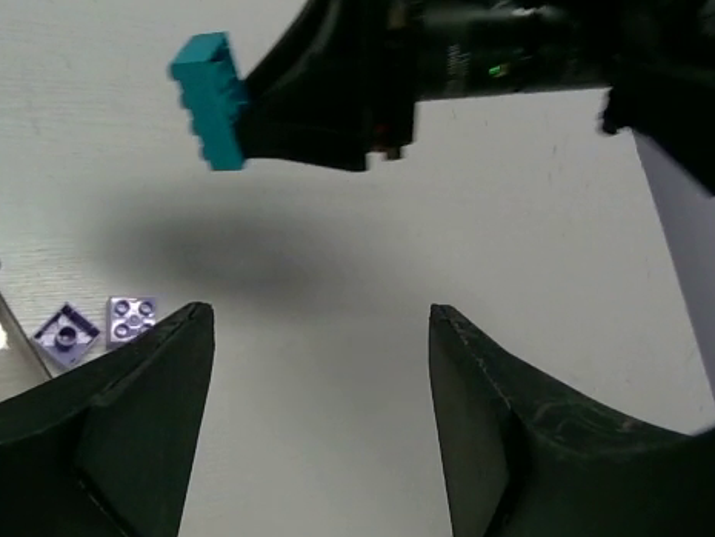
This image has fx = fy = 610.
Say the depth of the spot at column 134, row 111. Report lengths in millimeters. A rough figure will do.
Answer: 472 millimeters.
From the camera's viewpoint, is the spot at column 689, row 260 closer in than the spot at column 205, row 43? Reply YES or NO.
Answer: NO
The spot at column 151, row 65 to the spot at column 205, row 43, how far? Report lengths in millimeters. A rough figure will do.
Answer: Estimated: 231 millimeters.
